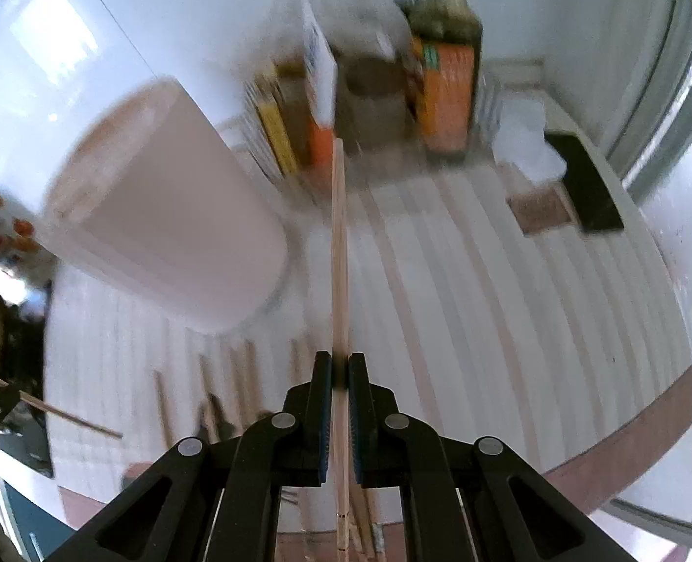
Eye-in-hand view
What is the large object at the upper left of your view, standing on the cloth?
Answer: A pale pinkish cylindrical container
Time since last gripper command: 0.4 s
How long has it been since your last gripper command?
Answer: 0.4 s
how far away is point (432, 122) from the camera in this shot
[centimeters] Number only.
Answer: 25.1
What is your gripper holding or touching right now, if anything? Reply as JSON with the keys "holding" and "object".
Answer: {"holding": true, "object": "thin wooden stick"}
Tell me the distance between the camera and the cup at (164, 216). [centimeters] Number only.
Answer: 15.0
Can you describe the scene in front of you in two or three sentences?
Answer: A black two-fingered gripper is above a table covered with a pale striped cloth, with several thin wooden sticks near the bottom of the view. A large pale pinkish cylindrical container stands on the left. Assorted items, including a bottle or jar with an orange label, are grouped along the far edge.
